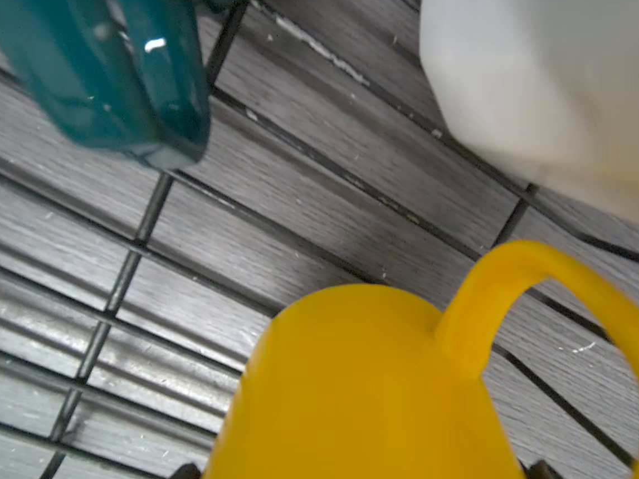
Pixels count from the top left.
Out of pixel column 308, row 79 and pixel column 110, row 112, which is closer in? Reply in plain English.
Pixel column 110, row 112 is nearer.
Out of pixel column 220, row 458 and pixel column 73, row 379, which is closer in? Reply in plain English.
Pixel column 220, row 458 is nearer.
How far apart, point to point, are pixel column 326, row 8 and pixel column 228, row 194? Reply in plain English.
~70 mm
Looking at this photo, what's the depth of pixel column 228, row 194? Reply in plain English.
Around 146 mm.
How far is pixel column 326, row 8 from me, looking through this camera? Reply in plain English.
Depth: 135 mm.
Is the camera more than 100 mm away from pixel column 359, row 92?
yes
